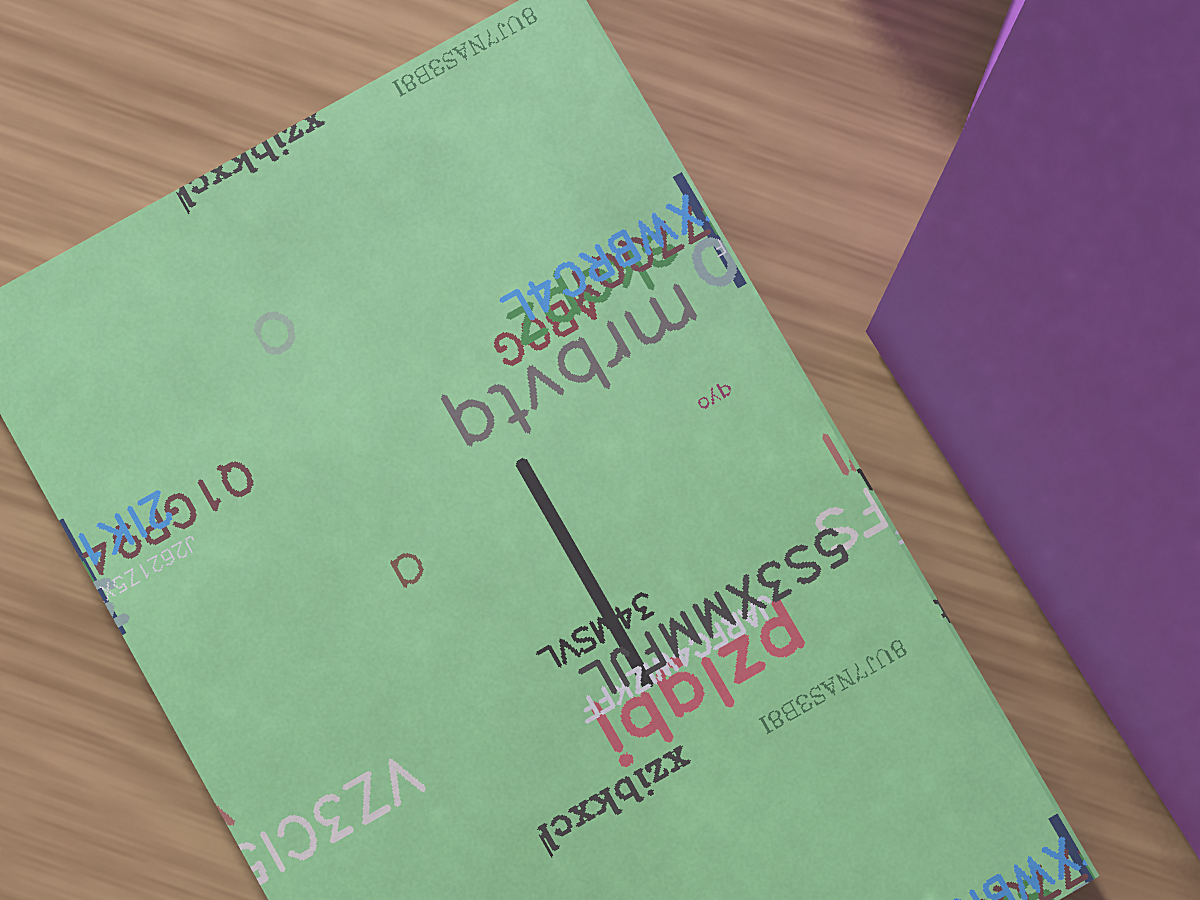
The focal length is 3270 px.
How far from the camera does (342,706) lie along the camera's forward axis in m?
0.61

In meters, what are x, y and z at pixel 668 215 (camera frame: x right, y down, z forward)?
(0.013, -0.044, 0.619)

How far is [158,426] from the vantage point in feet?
2.01

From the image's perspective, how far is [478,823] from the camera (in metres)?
0.60

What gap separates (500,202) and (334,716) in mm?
102

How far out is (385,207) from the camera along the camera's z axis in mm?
619

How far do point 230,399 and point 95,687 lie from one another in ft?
0.20

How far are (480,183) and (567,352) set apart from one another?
0.04 meters

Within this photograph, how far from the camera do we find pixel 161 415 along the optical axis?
614mm

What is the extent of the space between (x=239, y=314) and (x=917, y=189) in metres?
0.13

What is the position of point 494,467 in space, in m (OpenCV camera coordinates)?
(-0.020, 0.003, 0.613)

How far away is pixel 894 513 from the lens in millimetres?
623

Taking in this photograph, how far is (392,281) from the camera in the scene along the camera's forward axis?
2.026ft

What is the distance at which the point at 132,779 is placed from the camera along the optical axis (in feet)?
2.02

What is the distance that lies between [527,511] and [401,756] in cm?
5.1

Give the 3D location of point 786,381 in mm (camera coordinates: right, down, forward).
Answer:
(35, -13, 615)

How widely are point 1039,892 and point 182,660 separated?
0.539 feet

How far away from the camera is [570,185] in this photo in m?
0.62
